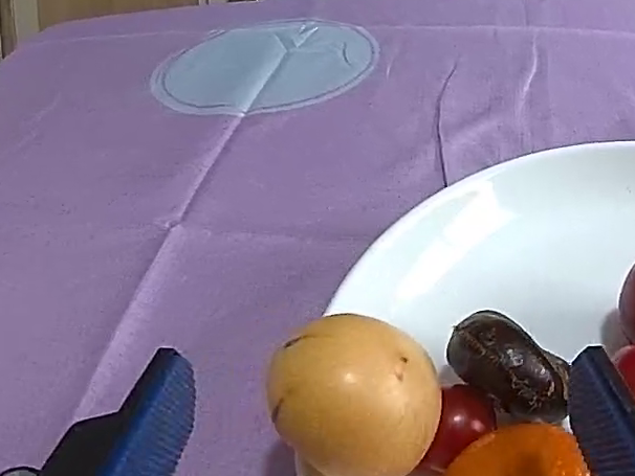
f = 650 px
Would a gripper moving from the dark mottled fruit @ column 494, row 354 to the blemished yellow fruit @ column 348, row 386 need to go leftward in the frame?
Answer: yes
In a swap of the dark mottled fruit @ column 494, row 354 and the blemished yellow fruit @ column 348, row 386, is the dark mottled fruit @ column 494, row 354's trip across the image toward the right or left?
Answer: left
